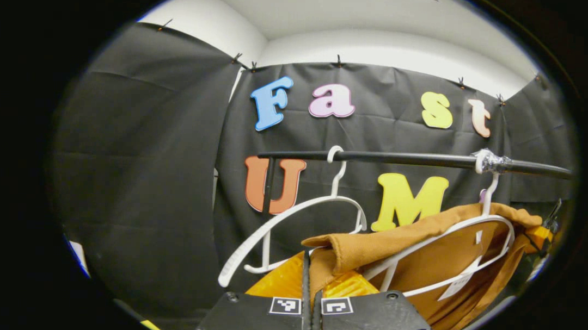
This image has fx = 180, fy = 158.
Locate the black rail with one point. If something is missing from the image, reply "NOT_FOUND".
(401, 159)
Give a pixel on the brown garment, and its distance along the optical axis in cm. If something is missing from the image, reply "NOT_FOUND".
(445, 254), 11 cm
Who is nearer to the camera, pixel (184, 135) or pixel (296, 300)? Use a full sentence.
Weighing pixel (184, 135) against pixel (296, 300) for camera distance, the nearer is pixel (296, 300).
Depth to pixel (424, 242), please. Use a full sentence.
The picture puts pixel (424, 242) at a depth of 10 cm.
